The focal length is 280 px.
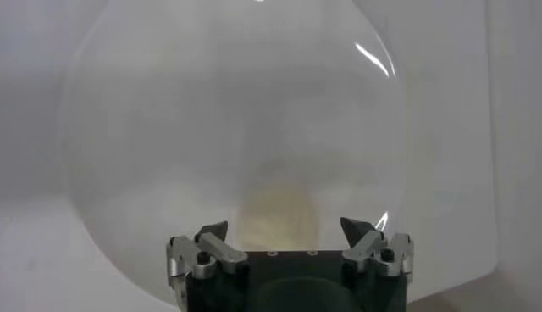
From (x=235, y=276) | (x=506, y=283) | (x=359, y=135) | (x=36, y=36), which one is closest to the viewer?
(x=235, y=276)

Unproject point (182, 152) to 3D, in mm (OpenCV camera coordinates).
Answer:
(-81, -6, 250)

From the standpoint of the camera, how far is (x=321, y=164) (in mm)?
293

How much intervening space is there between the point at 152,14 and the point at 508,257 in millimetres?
487

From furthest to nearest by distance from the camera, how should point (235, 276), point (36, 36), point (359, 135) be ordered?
1. point (359, 135)
2. point (36, 36)
3. point (235, 276)

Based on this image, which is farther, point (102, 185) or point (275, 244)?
point (275, 244)

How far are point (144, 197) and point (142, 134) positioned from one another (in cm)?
5.4

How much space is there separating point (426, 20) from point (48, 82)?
390 mm

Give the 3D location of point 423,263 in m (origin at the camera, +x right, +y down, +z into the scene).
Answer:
(0.192, 0.133, 0.357)

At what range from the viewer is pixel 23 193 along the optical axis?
8.67 inches

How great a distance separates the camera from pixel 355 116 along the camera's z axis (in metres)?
0.30

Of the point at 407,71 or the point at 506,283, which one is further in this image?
the point at 506,283

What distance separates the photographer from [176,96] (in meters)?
0.24

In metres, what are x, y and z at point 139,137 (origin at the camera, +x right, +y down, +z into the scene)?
(-0.114, -0.018, 0.236)

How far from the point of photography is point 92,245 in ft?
0.77

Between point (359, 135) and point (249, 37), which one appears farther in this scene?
point (359, 135)

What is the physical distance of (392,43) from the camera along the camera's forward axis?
31.7 centimetres

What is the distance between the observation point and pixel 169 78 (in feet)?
0.79

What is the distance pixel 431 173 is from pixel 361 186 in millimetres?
106

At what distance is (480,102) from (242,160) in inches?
12.64

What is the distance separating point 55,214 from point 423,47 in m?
0.41

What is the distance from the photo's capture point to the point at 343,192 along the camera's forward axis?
0.30 metres

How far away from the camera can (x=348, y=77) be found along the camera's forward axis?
28.9 centimetres
